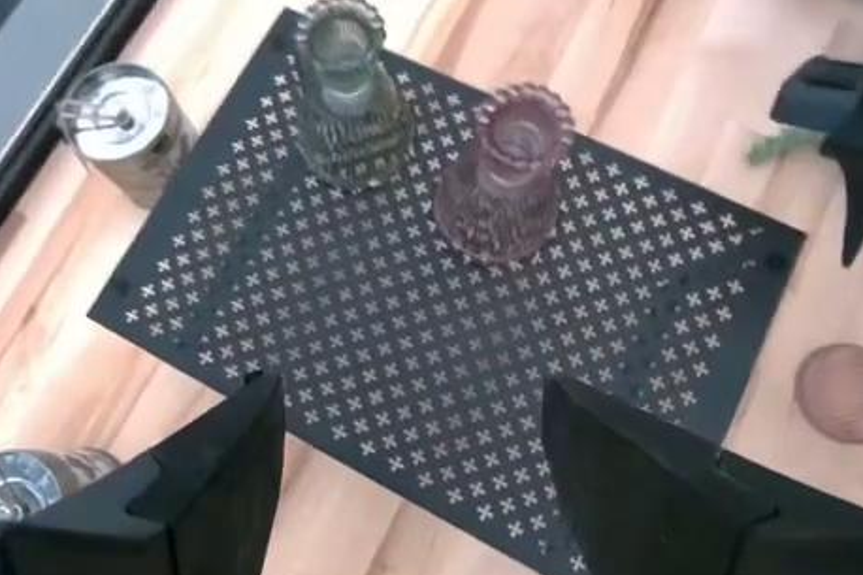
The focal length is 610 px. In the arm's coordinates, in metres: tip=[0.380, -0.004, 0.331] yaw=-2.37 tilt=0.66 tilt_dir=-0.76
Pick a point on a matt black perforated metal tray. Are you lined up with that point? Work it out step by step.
Matt black perforated metal tray: pixel (296, 278)
Spot straight below the gripper: (400, 463)
Offset right in the picture ≈ -0.054 m
Offset up in the picture ≈ 0.097 m
Picture right, in the arm's axes = (cos(yaw), sin(yaw)) = (cos(-2.37), sin(-2.37)) = (-0.717, -0.697)
Picture up, in the arm's axes = (-sin(yaw), cos(yaw)) = (0.697, -0.717)
Move = offset right × picture right + offset up × picture up = -0.054 × (-0.717, -0.697) + 0.097 × (0.697, -0.717) = (0.106, -0.032) m
New position = tip + move = (0.380, -0.004) + (0.106, -0.032) = (0.486, -0.036) m
Distance to move = √(0.106² + (-0.032)²) = 0.111 m
Lined up (within 0.02 m)? 0.111 ≥ 0.02, so no
